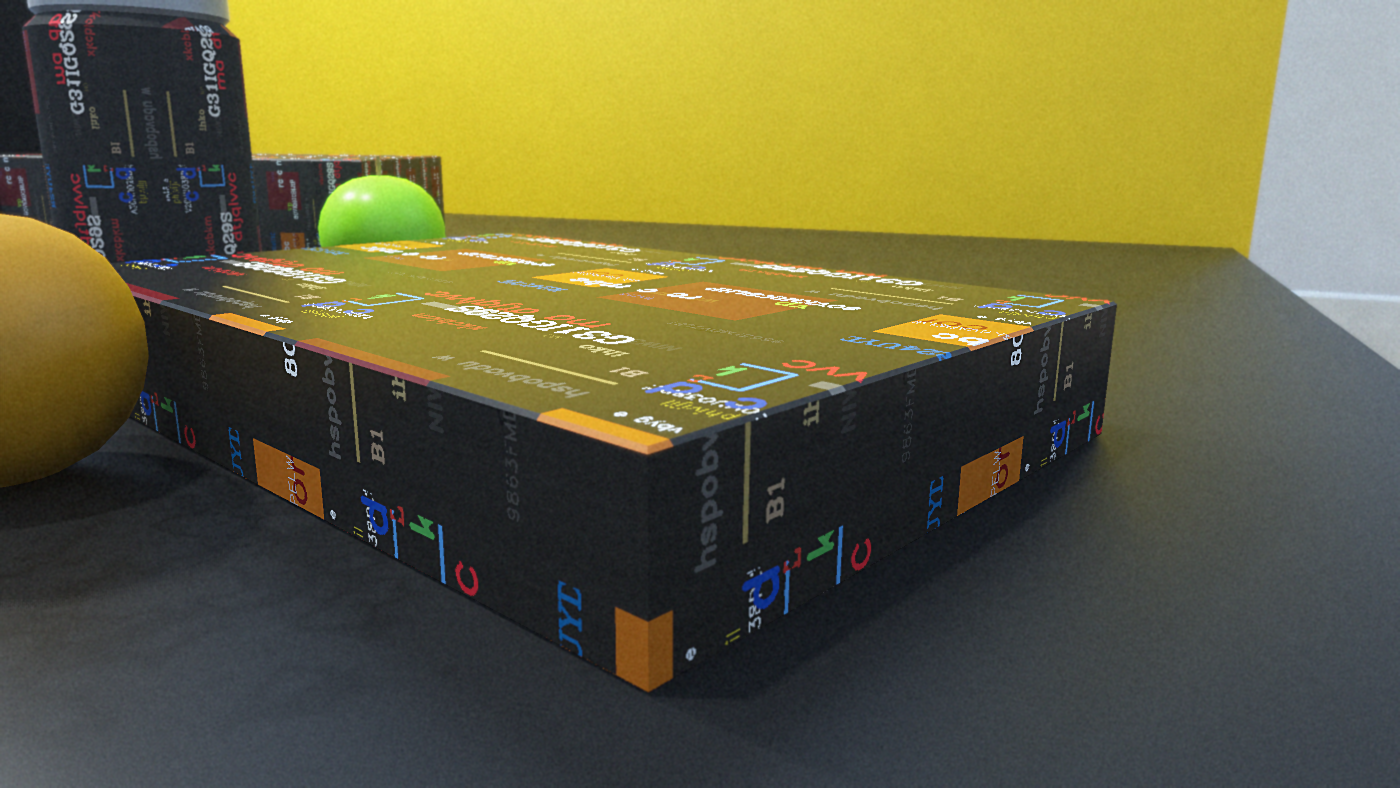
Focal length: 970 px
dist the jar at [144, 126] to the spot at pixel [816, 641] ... 34 centimeters.
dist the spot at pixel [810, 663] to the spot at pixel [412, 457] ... 8 centimeters.
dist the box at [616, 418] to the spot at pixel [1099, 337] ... 15 centimeters.
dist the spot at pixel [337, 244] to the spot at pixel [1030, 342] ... 36 centimeters.
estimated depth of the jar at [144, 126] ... 36 centimeters.
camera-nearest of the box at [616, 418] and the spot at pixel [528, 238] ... The box at [616, 418].
